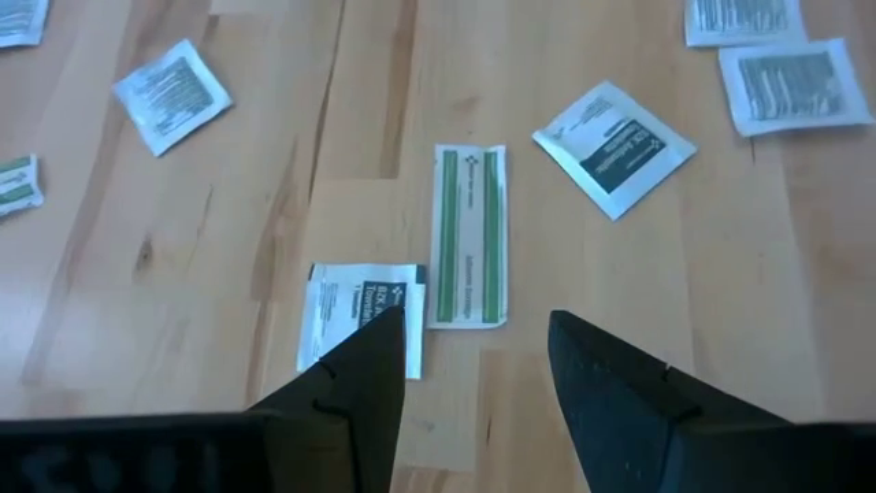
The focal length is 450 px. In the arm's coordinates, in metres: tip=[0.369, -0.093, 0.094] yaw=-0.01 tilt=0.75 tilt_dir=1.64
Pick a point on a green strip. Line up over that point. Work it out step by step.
Green strip: at (448, 193)
Going straight down, the gripper lands at: (481, 372)
Offset right in the picture ≈ -0.013 m
Offset up in the picture ≈ 0.083 m
Picture right, in the arm's axes = (cos(yaw), sin(yaw)) = (cos(-0.01), sin(-0.01)) = (1.000, -0.010)
Picture up, in the arm's axes = (-sin(yaw), cos(yaw)) = (0.010, 1.000)
Move = offset right × picture right + offset up × picture up = -0.013 × (1.000, -0.010) + 0.083 × (0.010, 1.000) = (-0.012, 0.083) m
Goal = tip + move = (0.369, -0.093) + (-0.012, 0.083) = (0.357, -0.010) m
Length of the move = √((-0.012)² + 0.083²) = 0.084 m
Lined up already (within 0.02 m)? 0.084 ≥ 0.02, so no
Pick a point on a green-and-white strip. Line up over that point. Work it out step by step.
Green-and-white strip: at (470, 223)
Going straight down, the gripper lands at: (481, 372)
Offset right in the picture ≈ -0.004 m
Offset up in the picture ≈ 0.067 m
Picture right, in the arm's axes = (cos(yaw), sin(yaw)) = (cos(-0.01), sin(-0.01)) = (1.000, -0.010)
Picture up, in the arm's axes = (-sin(yaw), cos(yaw)) = (0.010, 1.000)
Move = offset right × picture right + offset up × picture up = -0.004 × (1.000, -0.010) + 0.067 × (0.010, 1.000) = (-0.003, 0.067) m
Goal = tip + move = (0.369, -0.093) + (-0.003, 0.067) = (0.366, -0.026) m
Length of the move = √((-0.003)² + 0.067²) = 0.067 m
Lined up already (within 0.02 m)? 0.067 ≥ 0.02, so no
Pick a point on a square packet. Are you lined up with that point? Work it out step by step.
Square packet: at (791, 86)
Going straight down, the gripper lands at: (481, 372)
Offset right in the picture ≈ 0.150 m
Offset up in the picture ≈ 0.127 m
Picture right, in the arm's axes = (cos(yaw), sin(yaw)) = (cos(-0.01), sin(-0.01)) = (1.000, -0.010)
Picture up, in the arm's axes = (-sin(yaw), cos(yaw)) = (0.010, 1.000)
Move = offset right × picture right + offset up × picture up = 0.150 × (1.000, -0.010) + 0.127 × (0.010, 1.000) = (0.151, 0.126) m
Goal = tip + move = (0.369, -0.093) + (0.151, 0.126) = (0.520, 0.033) m
Length of the move = √(0.151² + 0.126²) = 0.197 m
Lined up (within 0.02 m)? 0.197 ≥ 0.02, so no
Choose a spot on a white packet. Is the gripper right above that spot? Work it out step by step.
White packet: at (619, 151)
Going straight down, the gripper lands at: (481, 372)
Offset right in the picture ≈ 0.067 m
Offset up in the picture ≈ 0.098 m
Picture right, in the arm's axes = (cos(yaw), sin(yaw)) = (cos(-0.01), sin(-0.01)) = (1.000, -0.010)
Picture up, in the arm's axes = (-sin(yaw), cos(yaw)) = (0.010, 1.000)
Move = offset right × picture right + offset up × picture up = 0.067 × (1.000, -0.010) + 0.098 × (0.010, 1.000) = (0.068, 0.097) m
Goal = tip + move = (0.369, -0.093) + (0.068, 0.097) = (0.437, 0.004) m
Length of the move = √(0.068² + 0.097²) = 0.118 m
Lined up (within 0.02 m)? 0.118 ≥ 0.02, so no
